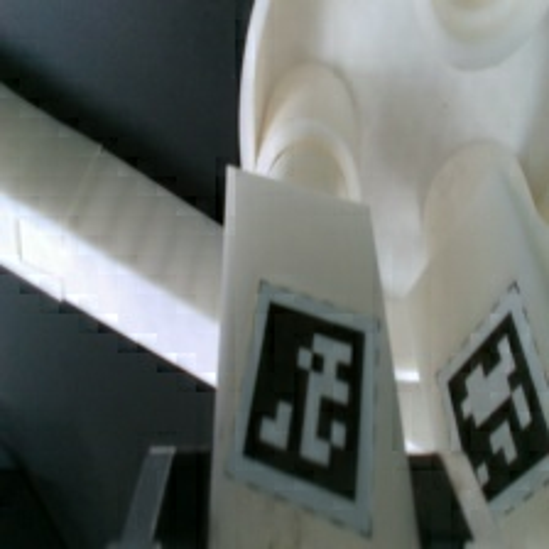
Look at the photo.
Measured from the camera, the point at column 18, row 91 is 14.8 cm away.
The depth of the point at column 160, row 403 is 21.1 cm.
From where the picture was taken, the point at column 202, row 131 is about 14.6 cm away.
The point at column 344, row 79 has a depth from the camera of 12.7 cm.
